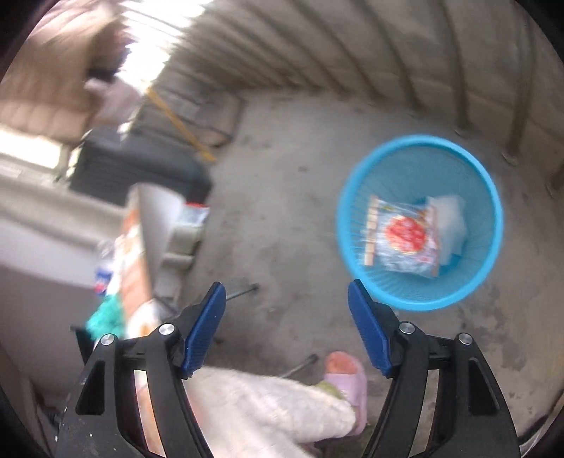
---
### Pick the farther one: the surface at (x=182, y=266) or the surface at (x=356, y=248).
surface at (x=182, y=266)

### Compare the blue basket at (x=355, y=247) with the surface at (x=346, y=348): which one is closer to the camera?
blue basket at (x=355, y=247)

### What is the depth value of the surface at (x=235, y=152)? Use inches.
41

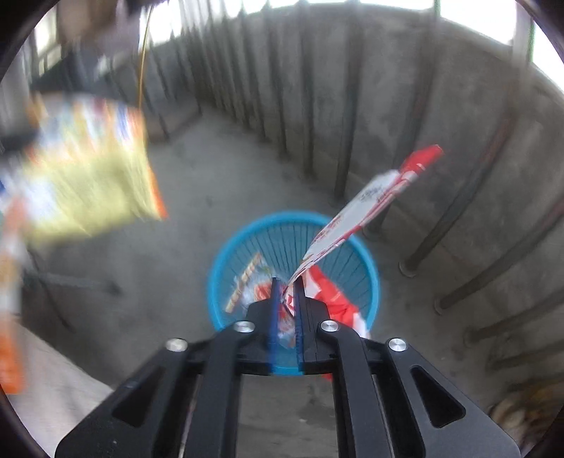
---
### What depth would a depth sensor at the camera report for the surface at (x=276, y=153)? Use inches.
31

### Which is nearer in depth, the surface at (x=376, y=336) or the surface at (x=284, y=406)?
surface at (x=284, y=406)

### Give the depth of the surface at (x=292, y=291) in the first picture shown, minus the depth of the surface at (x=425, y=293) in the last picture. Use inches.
7

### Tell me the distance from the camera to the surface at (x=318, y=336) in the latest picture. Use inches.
3

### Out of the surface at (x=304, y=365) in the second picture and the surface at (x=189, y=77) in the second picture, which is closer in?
surface at (x=304, y=365) in the second picture

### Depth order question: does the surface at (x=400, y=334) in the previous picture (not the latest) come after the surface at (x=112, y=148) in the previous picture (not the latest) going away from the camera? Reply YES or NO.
NO

